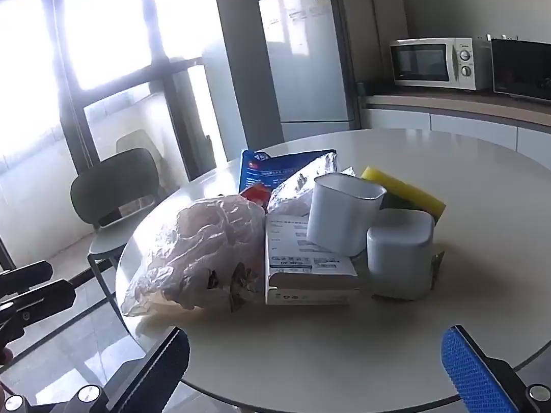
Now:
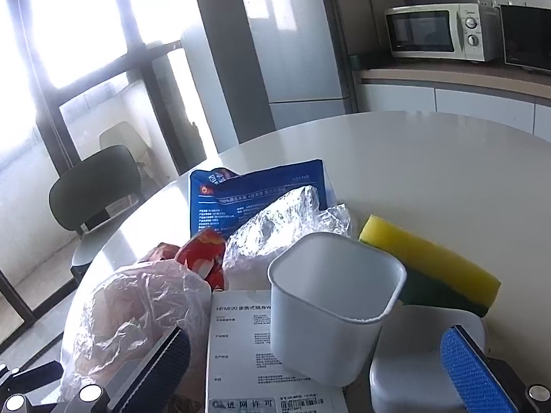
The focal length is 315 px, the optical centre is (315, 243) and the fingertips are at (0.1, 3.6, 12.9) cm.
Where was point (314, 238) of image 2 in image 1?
[335, 174]
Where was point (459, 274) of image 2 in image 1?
[419, 197]
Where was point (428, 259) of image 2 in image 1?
[400, 189]
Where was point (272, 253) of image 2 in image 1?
[306, 193]
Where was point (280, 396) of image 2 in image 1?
[313, 257]
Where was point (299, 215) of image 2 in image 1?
[325, 167]
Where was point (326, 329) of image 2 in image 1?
[343, 205]
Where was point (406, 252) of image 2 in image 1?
[388, 185]
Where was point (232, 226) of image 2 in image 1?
[273, 186]
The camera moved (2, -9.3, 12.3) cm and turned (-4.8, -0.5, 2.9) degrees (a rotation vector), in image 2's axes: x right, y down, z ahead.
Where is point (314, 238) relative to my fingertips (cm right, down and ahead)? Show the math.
Same point in image 1: (335, 174)
Lens distortion: small
With the camera's turn undone = (335, 174) rotated by (4.8, 0.5, -2.9) degrees = (334, 145)
Disparity in y = 145 - 238 = -93 px
Pixels from centre = 145 - 243 = -98 px
Depth = (focal length × move down - pixels from centre × move ahead) / disparity = (315 × (-9.3) - (-98) × 12.3) / (-93) = (-2929.5 - (-1205.4)) / (-93) = -1724.1 / (-93) = 18.5 cm
Right of the camera = (x - centre x) × depth / focal length = (314 - 315) × 18.5 / 315 = -0.1 cm
Down from the camera = (y - centre y) × depth / focal length = (238 - 243) × 18.5 / 315 = -0.3 cm
From the fingertips = (right, down, depth) - fingertips = (-0.1, -0.3, 18.5) - (0.1, 3.6, 12.9) = (-0.2, -3.9, 5.6) cm
Between the fingers? no
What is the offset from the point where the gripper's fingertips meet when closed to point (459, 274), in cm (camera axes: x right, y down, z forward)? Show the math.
Same point in image 1: (419, 197)
Lens distortion: noticeable, but triangulation still works here
With the camera's turn undone = (419, 197) rotated by (4.8, 0.5, -2.9) degrees = (421, 164)
Disparity in y = 164 - 274 = -110 px
Pixels from centre = 164 - 243 = -79 px
Depth = (focal length × move down - pixels from centre × move ahead) / disparity = (315 × (-9.3) - (-79) × 12.3) / (-110) = (-2929.5 - (-971.7)) / (-110) = -1957.8 / (-110) = 17.8 cm
Right of the camera ≈ 8.9 cm
Down from the camera ≈ 1.9 cm
From the fingertips = (right, down, depth) - fingertips = (8.9, 1.9, 17.8) - (0.1, 3.6, 12.9) = (8.8, -1.7, 4.9) cm
Between the fingers? no
